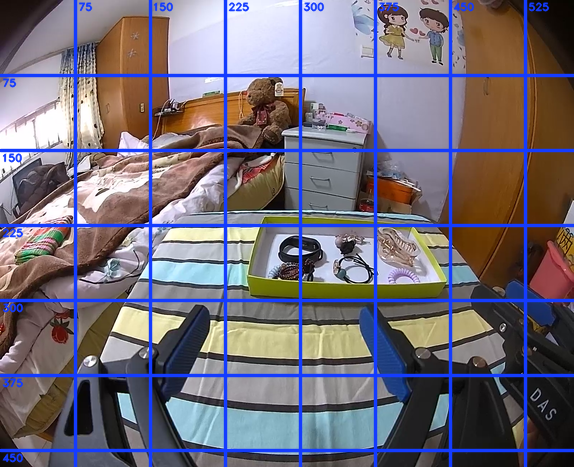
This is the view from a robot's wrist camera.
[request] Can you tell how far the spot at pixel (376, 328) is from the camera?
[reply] It's 3.6 in away.
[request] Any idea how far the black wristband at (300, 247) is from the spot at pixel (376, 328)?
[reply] roughly 10.4 in
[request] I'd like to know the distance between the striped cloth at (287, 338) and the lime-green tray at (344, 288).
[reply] 3.6 in
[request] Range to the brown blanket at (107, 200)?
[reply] Somewhere near 24.0 in.
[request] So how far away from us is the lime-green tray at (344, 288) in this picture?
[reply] Approximately 10.2 in.
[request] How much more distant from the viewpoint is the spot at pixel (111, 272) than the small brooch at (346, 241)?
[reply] The gap is 2.4 in.
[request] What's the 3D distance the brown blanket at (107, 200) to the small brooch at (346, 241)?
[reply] Around 32.1 in.
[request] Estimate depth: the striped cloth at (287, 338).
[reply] That's 9.1 in.
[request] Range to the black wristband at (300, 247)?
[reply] Roughly 13.9 in from the viewpoint.
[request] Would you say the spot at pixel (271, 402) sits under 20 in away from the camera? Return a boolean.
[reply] true
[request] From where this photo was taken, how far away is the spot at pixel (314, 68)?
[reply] 43.8 in or so.
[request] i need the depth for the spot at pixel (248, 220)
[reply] It's about 16.9 in away.
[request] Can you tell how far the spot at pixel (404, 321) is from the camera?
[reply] 9.5 in or so.
